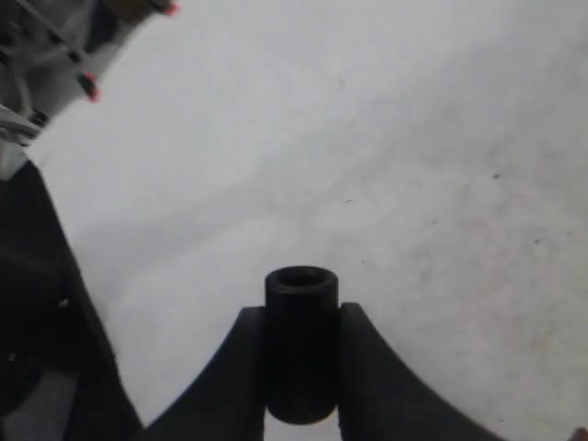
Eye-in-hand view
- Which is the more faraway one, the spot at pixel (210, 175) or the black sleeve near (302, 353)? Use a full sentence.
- Of the two, the spot at pixel (210, 175) and the black sleeve near (302, 353), the farther is the spot at pixel (210, 175).
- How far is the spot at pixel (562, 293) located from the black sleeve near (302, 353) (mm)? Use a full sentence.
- The spot at pixel (562, 293) and the black sleeve near (302, 353) sit about 194 mm from each other.
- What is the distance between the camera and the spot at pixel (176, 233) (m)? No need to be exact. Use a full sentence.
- The distance from the camera to the spot at pixel (176, 233) is 0.40 m.
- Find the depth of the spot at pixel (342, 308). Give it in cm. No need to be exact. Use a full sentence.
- Measured from the camera, the spot at pixel (342, 308) is 11 cm away.
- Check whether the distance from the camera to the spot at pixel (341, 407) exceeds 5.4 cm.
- Yes.
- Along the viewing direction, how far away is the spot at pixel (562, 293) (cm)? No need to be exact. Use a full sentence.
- The estimated depth of the spot at pixel (562, 293) from the camera is 24 cm.
